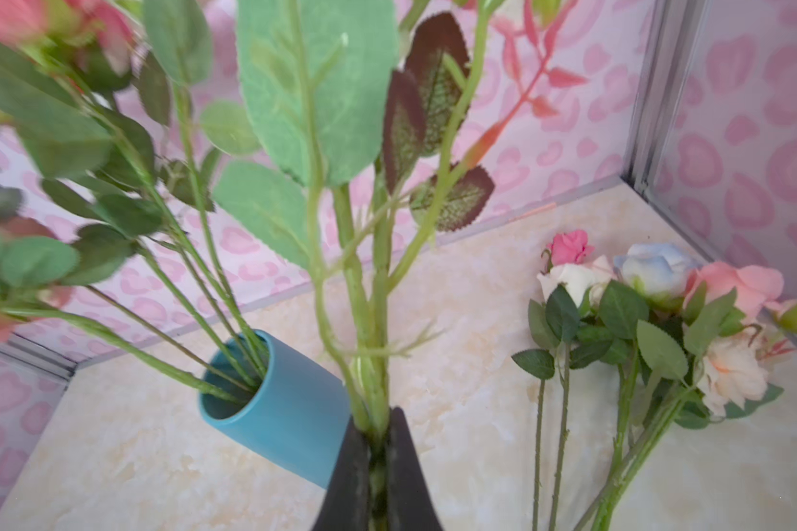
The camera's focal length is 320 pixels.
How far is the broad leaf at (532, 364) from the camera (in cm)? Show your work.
Real span ≈ 4.0 cm
Edge pixels: (517, 364), (554, 364)
Span in pixels = 554 - 517 = 37 px
Distance from the camera = focal length · real span / span in pixels = 320 · 4.0 / 37 = 34.6 cm
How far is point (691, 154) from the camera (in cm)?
42.7
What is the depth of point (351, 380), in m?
0.080
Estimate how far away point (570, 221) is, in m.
0.482
